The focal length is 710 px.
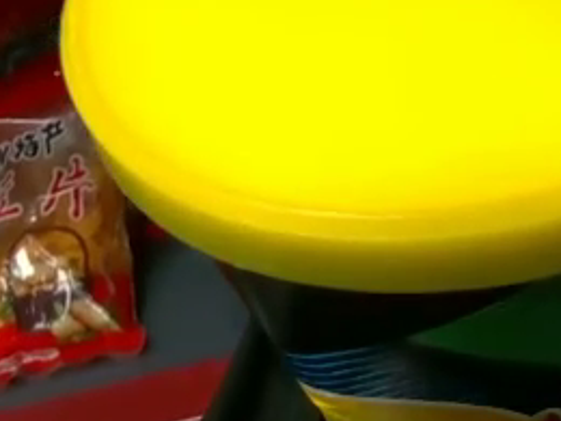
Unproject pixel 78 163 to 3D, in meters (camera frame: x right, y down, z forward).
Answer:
(-0.145, -0.033, 0.551)

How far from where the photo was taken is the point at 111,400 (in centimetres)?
47.4

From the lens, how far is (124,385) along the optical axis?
1.538 ft

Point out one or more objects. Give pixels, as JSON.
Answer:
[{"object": "yellow-lidded can", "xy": [432, 65]}]

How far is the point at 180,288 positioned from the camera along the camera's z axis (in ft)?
1.73

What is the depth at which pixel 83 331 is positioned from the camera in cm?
49.7

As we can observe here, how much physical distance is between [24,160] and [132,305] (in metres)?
0.15

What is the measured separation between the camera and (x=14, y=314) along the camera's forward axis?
0.52 m

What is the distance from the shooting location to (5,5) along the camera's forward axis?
64.4cm

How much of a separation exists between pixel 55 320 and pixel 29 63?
23.7 cm

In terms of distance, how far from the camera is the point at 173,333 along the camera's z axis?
0.48 m

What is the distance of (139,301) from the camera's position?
534 millimetres

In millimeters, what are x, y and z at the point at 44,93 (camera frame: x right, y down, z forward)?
(-180, -89, 593)
